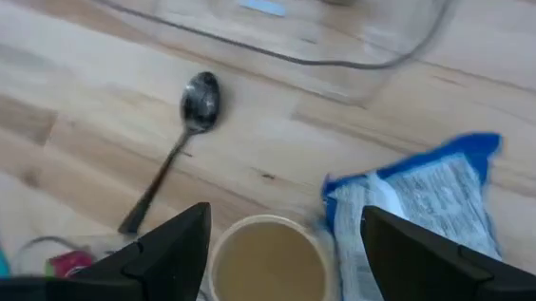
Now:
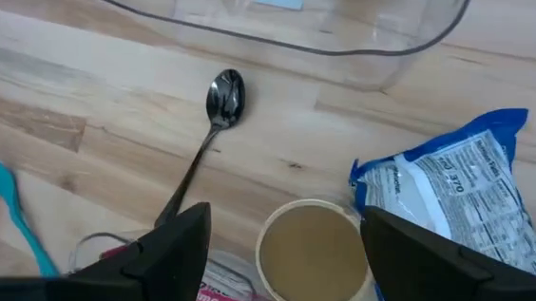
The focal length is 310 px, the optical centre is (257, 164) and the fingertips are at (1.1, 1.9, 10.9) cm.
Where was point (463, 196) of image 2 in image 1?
[432, 218]
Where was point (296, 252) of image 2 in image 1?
[252, 271]
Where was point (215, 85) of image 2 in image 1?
[189, 88]
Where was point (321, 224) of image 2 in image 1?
[280, 242]
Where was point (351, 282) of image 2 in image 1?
out of view
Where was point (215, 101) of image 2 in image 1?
[188, 104]
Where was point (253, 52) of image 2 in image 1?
[233, 56]
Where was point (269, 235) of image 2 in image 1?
[224, 251]
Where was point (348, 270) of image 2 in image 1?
[304, 293]
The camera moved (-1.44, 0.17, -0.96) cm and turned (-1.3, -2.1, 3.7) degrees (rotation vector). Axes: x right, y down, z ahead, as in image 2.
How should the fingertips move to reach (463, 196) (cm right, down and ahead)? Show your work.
Match in image 1: (432, 218)
Lens distortion: small
Without the rotation = (432, 218) rotated by (1.3, 2.1, -3.7) degrees = (450, 200)
Disparity in x = 450 − 463 = -13 px
Pixels from centre = 450 − 257 = 193 px
Depth = (focal length × move right − pixels from centre × move ahead) ÷ disparity = (310 × (-1.44) − 193 × (-0.96)) ÷ (-13) = (-446.4 − (-185.28)) ÷ (-13) = -261.12 ÷ (-13) = 20.1 cm
Right of the camera ≈ 13.5 cm
Down from the camera ≈ 2.0 cm
Offset = (right, down, depth) − fingertips = (13.5, 2.0, 20.1) − (1.1, 1.9, 10.9) = (12.4, 0.1, 9.2) cm
Would closing now pinch that exact spot? no
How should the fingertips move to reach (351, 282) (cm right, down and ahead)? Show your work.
Match in image 1: out of view, so can't triangulate
Estimated depth ≈ 14.8 cm
Right of the camera = (x − centre x) × depth ÷ focal length = (351 − 257) × 14.8 ÷ 310 = 4.5 cm
Down from the camera = (y − centre y) × depth ÷ focal length = (282 − 164) × 14.8 ÷ 310 = 5.6 cm
Offset = (right, down, depth) − fingertips = (4.5, 5.6, 14.8) − (1.1, 1.9, 10.9) = (3.4, 3.7, 3.9) cm
Would closing now pinch that exact spot? no
